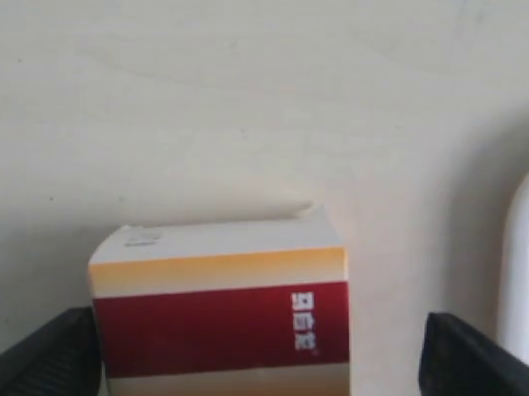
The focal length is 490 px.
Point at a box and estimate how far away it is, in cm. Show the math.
Location: (222, 317)
Edge pixels: (103, 348), (348, 342)
Span in pixels = √((348 − 103)² + (348 − 342)²) = 245 px
Real span ≈ 5.5 cm
Depth = focal length × real span / span in pixels = 490 × 5.5 / 245 = 11.0 cm
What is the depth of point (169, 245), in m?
0.113
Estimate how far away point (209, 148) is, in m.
0.134
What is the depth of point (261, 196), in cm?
13.7
